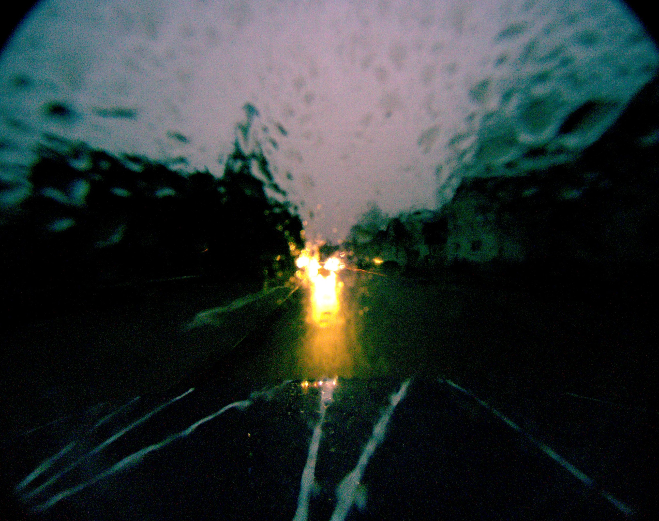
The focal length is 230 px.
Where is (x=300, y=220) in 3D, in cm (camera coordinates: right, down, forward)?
(-290, -405, 2193)

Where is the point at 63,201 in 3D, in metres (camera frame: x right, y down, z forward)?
(-15.32, -3.53, 13.26)

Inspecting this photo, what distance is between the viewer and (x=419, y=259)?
115 ft

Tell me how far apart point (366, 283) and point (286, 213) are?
10.5m

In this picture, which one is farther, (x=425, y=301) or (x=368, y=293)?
(x=368, y=293)

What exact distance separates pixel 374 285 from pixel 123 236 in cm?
1294

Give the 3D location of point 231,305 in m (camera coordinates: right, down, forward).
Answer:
(-3.55, 1.50, 8.29)

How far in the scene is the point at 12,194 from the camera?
12338mm

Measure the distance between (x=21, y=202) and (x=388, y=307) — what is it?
19725mm

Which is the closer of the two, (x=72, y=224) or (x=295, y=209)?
(x=72, y=224)

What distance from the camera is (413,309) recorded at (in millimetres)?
8013

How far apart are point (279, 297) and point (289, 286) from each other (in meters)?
4.10

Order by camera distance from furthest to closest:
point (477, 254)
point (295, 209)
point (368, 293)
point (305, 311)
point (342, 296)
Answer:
1. point (477, 254)
2. point (295, 209)
3. point (368, 293)
4. point (342, 296)
5. point (305, 311)

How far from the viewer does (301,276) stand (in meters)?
21.6

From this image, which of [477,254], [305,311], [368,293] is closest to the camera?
[305,311]

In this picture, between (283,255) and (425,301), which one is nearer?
(425,301)

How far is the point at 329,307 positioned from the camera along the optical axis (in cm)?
841

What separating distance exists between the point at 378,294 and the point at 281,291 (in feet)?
15.9

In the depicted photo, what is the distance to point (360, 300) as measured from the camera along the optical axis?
9646mm

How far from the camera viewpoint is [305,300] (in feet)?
31.8

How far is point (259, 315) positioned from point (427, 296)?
25.9 ft

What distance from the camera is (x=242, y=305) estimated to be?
26.9 feet

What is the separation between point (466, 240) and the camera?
24792 millimetres
